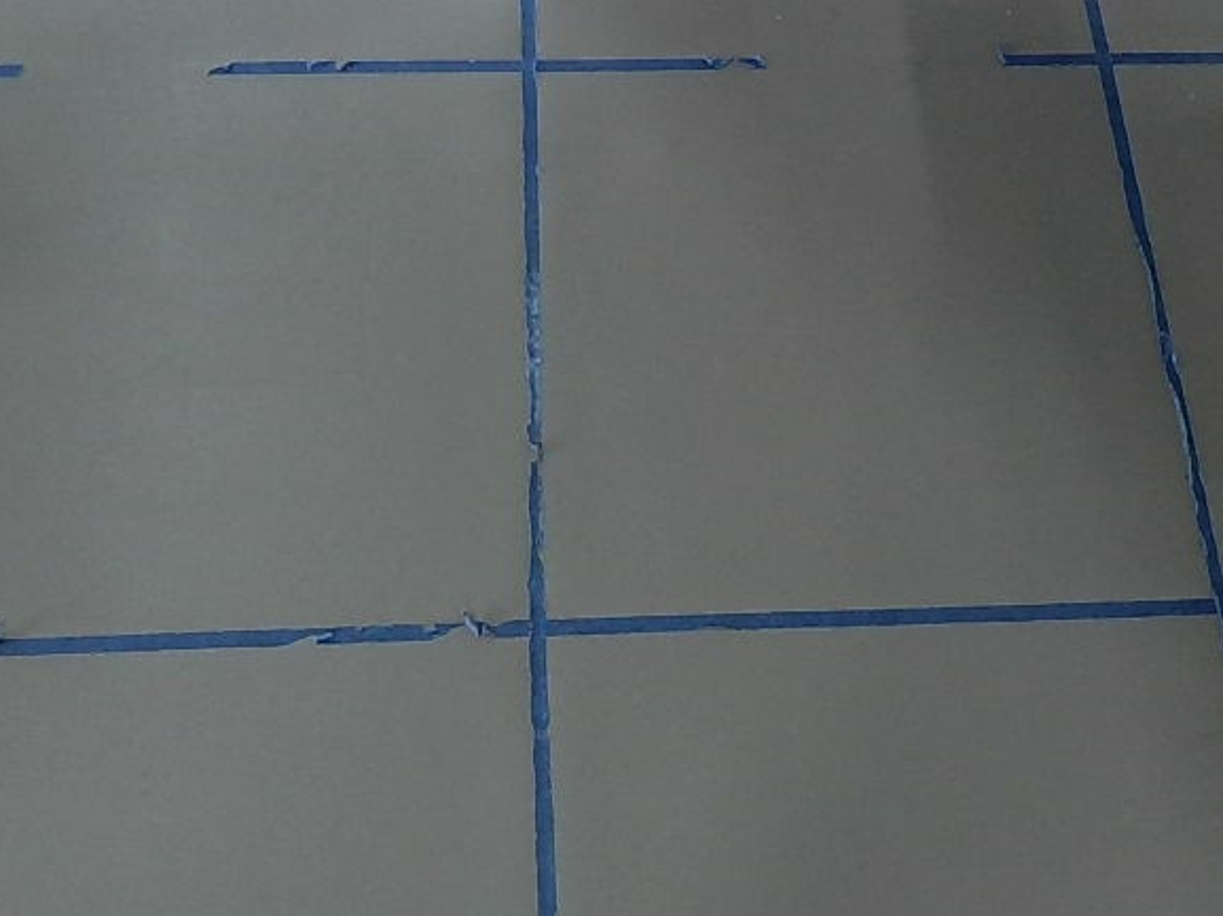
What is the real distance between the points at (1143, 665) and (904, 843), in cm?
17.9
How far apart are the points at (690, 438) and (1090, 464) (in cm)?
24.4
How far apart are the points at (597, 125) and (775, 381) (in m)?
0.218
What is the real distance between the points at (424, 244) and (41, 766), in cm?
38.4
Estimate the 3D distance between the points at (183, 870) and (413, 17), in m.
0.579
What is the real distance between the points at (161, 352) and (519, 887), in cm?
39.0
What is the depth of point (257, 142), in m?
0.960
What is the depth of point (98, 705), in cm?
80.9
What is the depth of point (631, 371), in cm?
90.0
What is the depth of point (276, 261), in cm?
92.4
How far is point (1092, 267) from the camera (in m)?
0.957
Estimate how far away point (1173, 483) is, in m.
0.889
